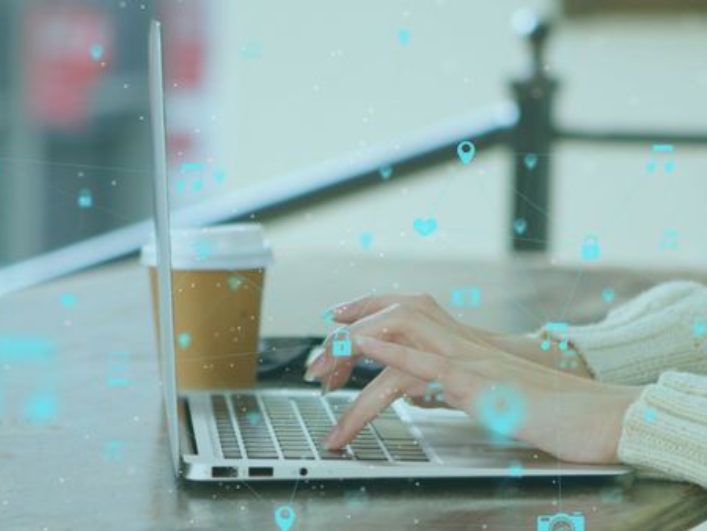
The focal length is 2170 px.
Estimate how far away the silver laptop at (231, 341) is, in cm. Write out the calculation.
Edges: (175, 467), (620, 470)
Actual size ≈ 22.7 cm
Size in pixels = sqrt((620 - 175)^2 + (470 - 467)^2) = 445 px
Distance = focal length * actual size / size in pixels = 2170 * 22.7 / 445 = 110.7 cm
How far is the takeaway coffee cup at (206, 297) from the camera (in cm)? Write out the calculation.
Edges: (206, 227), (206, 390)
Actual size ≈ 9.5 cm
Size in pixels = 390 - 227 = 163 px
Distance = focal length * actual size / size in pixels = 2170 * 9.5 / 163 = 126.5 cm
